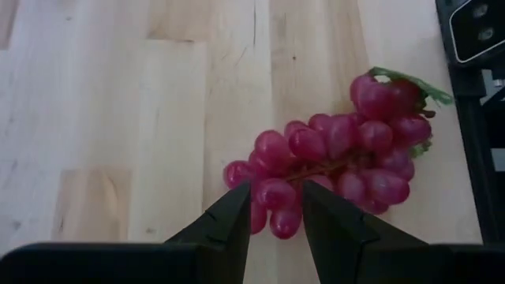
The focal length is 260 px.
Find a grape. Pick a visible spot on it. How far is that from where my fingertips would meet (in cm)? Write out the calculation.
Where the fingertips would meet: at (278, 189), depth ≈ 11.0 cm
Grape: at (276, 194), depth ≈ 12.2 cm
Forward = object depth - fingertip depth = 12.2 - 11.0 = 1.2 cm
Right of the fingertips ≈ 0.0 cm
Down from the fingertips ≈ 0.5 cm
Total distance = √(forward² + right² + down²) = √(1.2² + 0.0² + 0.5²) = 1.3 cm
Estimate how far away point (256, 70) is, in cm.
18.3
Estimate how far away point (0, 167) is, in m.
0.153
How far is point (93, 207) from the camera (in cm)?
15.3
